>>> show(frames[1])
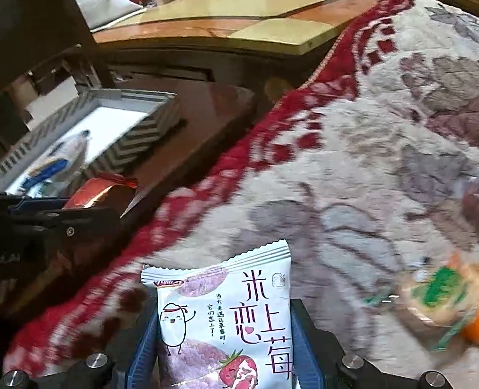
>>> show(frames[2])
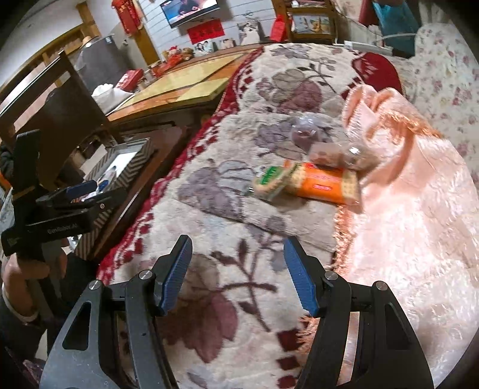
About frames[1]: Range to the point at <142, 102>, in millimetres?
381 millimetres
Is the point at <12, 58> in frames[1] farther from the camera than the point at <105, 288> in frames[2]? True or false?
true
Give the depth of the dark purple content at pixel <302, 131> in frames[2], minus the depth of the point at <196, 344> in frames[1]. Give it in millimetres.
209 millimetres
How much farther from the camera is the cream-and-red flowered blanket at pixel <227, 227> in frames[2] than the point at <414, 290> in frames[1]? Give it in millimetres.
93 millimetres
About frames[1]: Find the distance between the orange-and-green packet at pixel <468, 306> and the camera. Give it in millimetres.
129 millimetres
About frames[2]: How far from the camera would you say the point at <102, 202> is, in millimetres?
147 millimetres
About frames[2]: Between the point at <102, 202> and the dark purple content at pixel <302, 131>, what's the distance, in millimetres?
319 millimetres
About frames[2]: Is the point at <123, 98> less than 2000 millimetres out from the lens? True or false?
true
